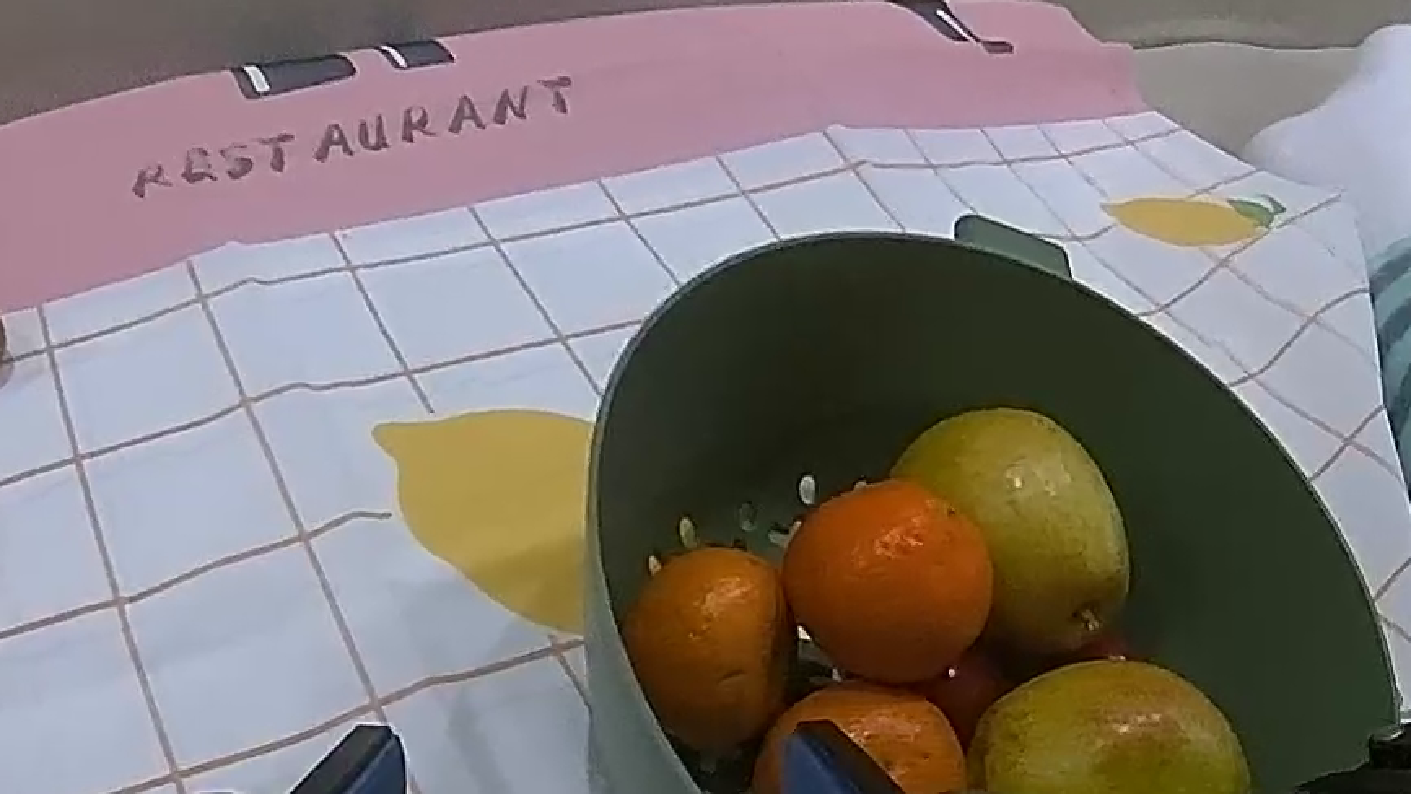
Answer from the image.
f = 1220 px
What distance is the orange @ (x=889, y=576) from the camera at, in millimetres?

249 mm

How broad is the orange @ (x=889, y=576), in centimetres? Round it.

4 cm

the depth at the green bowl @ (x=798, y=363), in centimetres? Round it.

30 cm

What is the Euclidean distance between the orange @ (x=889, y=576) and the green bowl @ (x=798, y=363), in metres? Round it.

0.07 m

